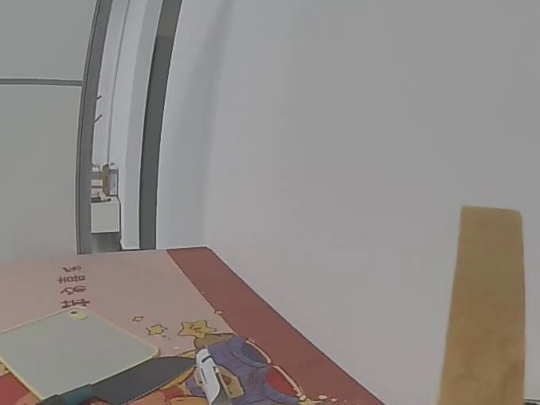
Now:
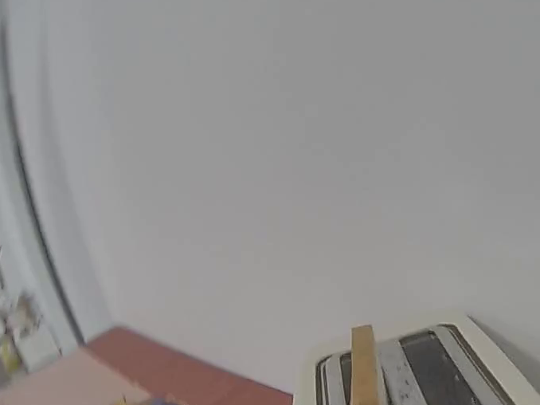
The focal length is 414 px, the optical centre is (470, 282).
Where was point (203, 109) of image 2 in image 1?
[402, 135]
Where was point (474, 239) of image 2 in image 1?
out of view
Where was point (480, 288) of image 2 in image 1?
out of view
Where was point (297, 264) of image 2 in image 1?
[433, 297]
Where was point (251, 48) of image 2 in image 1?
[473, 117]
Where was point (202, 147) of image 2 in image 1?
[386, 163]
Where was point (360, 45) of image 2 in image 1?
out of view
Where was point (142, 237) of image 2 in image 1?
[279, 194]
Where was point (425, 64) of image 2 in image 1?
out of view
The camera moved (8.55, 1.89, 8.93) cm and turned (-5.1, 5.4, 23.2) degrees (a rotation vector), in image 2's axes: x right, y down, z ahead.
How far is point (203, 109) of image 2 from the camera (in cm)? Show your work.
Same point in image 1: (402, 135)
Lens distortion: too large to triangulate
Estimated depth ≈ 38.5 cm
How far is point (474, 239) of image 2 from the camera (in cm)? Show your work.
Same point in image 1: out of view, so can't triangulate
Estimated depth ≈ 28.2 cm
